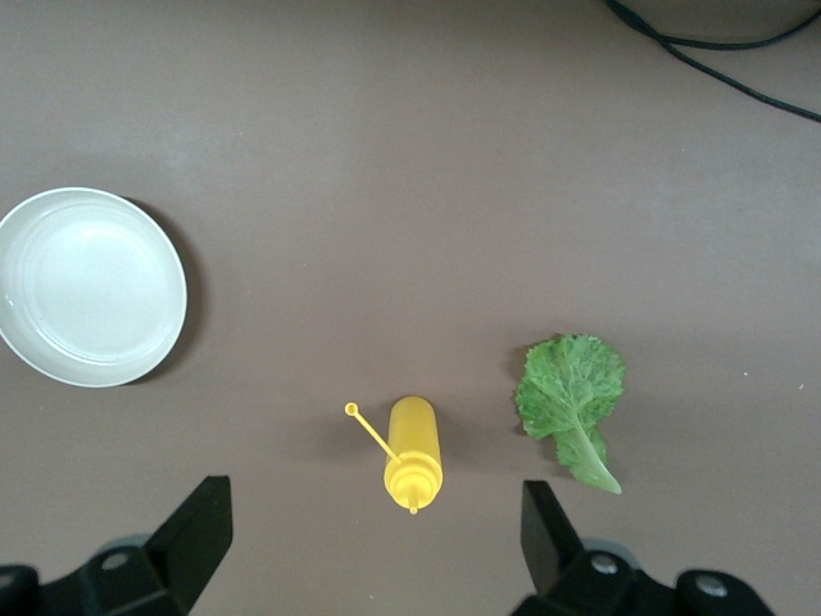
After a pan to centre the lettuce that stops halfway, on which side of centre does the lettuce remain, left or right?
right
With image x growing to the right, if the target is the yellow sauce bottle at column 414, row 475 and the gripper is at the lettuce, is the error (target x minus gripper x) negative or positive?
negative
